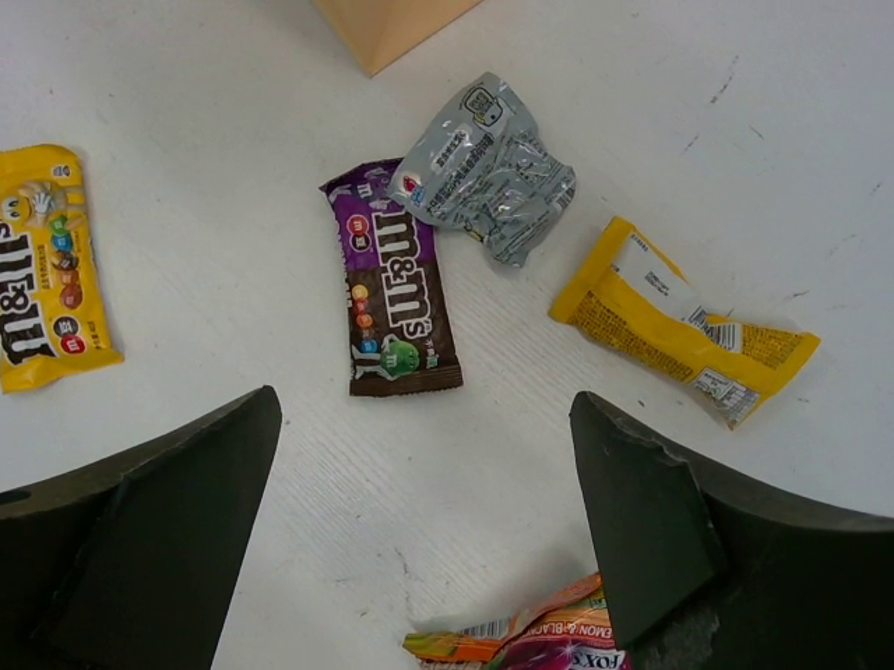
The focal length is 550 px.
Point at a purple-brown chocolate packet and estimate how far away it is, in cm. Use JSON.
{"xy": [401, 338], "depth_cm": 30.2}
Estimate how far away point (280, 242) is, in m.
0.32
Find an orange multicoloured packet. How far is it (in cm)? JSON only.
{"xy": [563, 634], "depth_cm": 25.2}
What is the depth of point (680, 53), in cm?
32.0
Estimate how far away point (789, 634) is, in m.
0.06
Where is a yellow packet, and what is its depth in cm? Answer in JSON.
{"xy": [629, 299], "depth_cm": 28.8}
